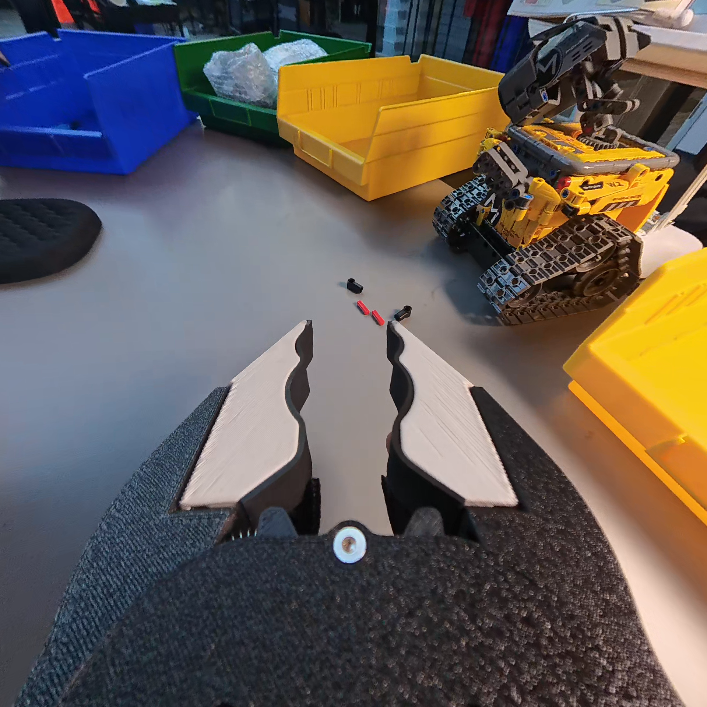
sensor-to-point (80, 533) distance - 6.1 in
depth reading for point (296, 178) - 16.7 in
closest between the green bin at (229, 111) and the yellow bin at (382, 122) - the yellow bin
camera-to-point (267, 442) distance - 3.0 in
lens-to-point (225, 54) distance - 16.4 in
